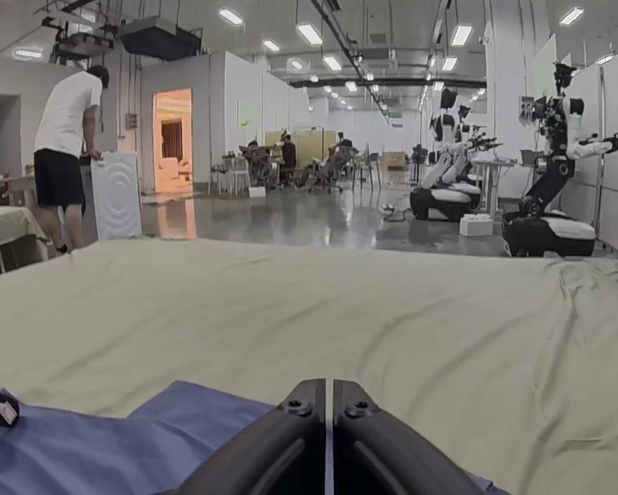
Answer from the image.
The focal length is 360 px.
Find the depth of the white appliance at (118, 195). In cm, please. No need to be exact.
roughly 275 cm
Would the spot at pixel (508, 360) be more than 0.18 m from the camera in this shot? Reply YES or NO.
YES
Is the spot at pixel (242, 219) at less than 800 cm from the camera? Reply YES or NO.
YES
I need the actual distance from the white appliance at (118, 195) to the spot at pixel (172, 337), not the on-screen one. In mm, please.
roughly 2699 mm
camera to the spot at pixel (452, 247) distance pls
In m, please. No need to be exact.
roughly 2.94 m
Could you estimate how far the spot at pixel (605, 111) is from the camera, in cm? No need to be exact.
roughly 240 cm
